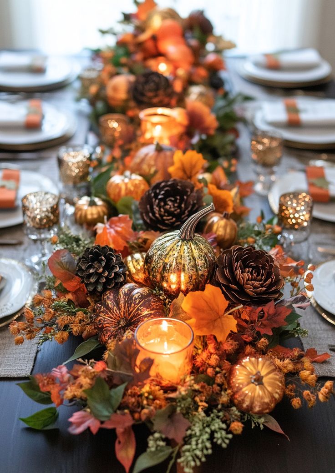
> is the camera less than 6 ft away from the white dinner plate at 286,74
Nope
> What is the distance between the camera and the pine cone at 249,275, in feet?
4.1
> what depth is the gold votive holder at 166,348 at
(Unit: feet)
3.9
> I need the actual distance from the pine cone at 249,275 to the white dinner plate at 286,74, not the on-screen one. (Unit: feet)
4.4
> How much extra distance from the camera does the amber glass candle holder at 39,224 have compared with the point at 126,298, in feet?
0.8
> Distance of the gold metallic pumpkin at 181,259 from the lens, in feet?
4.1
